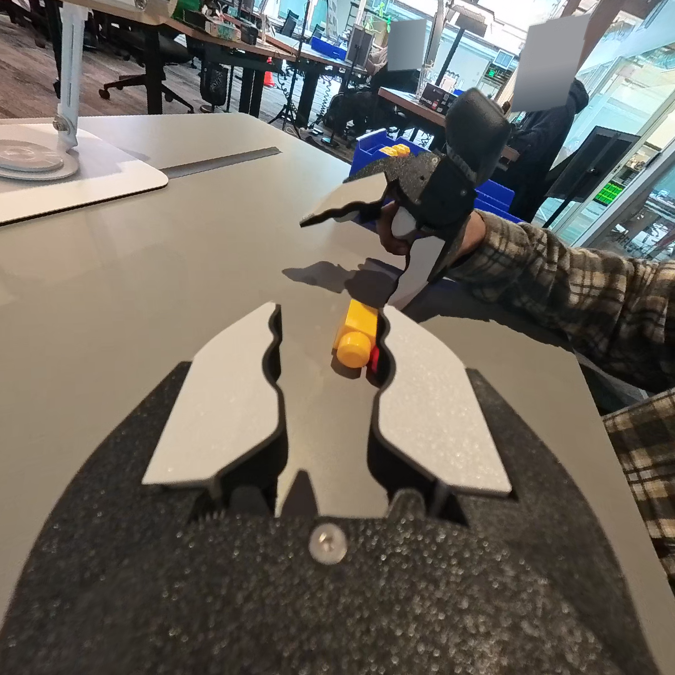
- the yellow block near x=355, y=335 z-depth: 25.4cm.
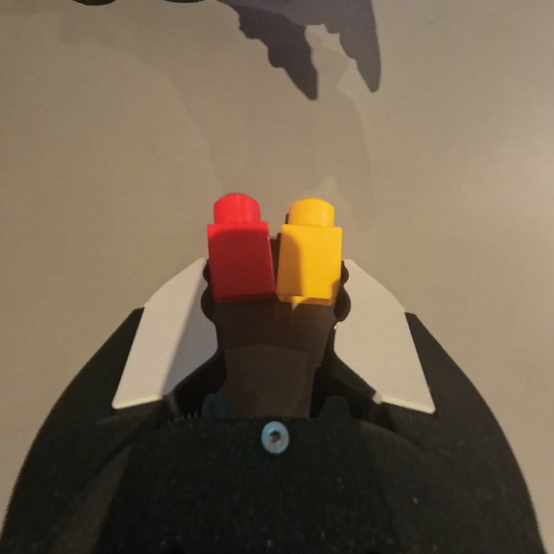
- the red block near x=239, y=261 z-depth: 11.2cm.
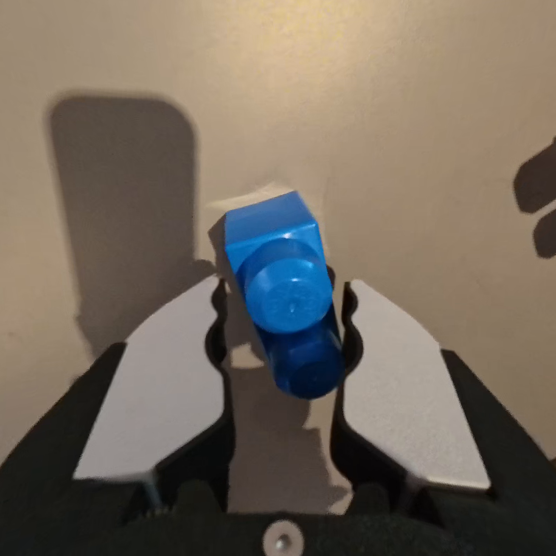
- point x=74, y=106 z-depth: 12.3cm.
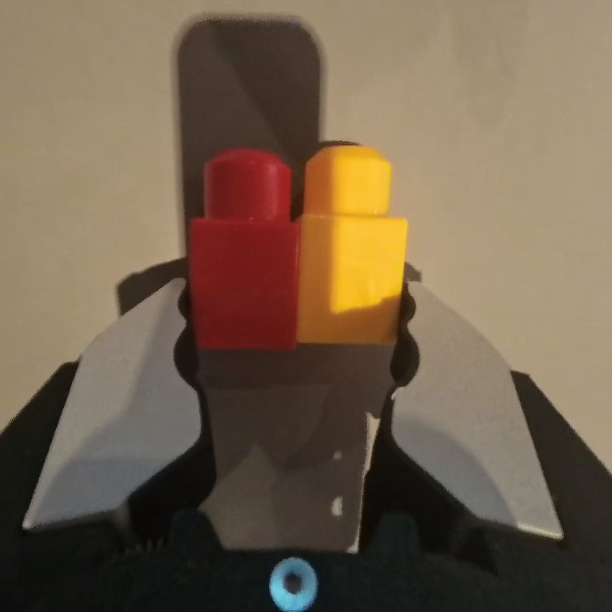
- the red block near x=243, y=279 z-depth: 11.4cm.
